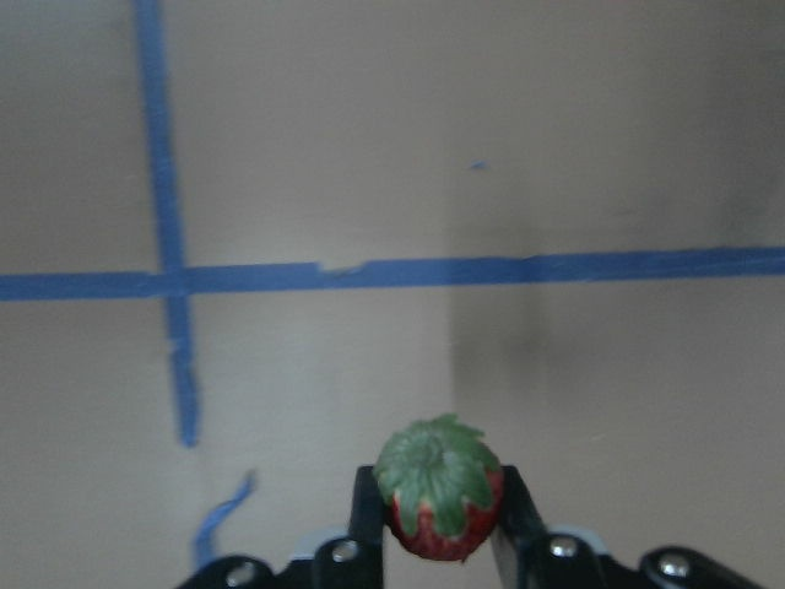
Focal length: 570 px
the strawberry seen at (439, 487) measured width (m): 0.029
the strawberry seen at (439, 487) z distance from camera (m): 0.125
